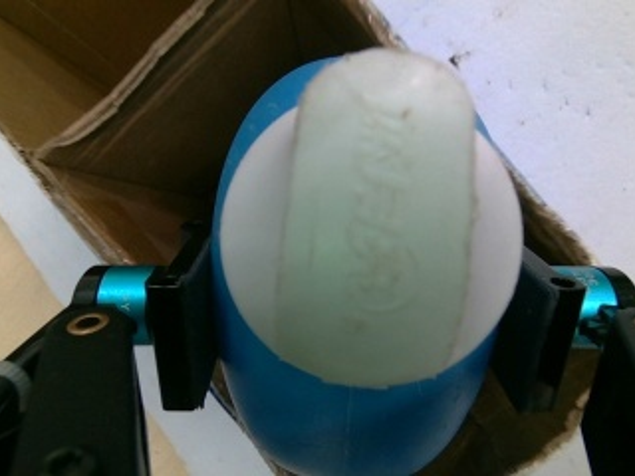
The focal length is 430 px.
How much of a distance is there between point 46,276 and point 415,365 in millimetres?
313

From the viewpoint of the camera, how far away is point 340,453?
0.09m

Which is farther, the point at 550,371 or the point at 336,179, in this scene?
the point at 550,371

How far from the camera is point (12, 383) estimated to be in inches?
2.65

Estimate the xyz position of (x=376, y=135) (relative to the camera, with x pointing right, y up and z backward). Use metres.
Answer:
(0.008, 0.014, -0.061)

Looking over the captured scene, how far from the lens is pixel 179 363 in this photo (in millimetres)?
80

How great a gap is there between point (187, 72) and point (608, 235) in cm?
26.0

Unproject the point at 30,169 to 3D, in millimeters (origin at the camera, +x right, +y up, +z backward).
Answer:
(-81, 19, -118)

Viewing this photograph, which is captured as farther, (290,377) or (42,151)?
(42,151)

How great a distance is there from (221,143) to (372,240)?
0.514 feet

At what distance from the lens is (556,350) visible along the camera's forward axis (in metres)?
0.08

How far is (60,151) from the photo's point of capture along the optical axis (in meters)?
0.12

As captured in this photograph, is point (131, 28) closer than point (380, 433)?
No

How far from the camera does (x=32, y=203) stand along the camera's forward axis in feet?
0.97

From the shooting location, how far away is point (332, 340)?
0.07 metres

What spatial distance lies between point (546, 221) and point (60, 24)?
223 mm

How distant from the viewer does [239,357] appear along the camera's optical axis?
0.09 meters
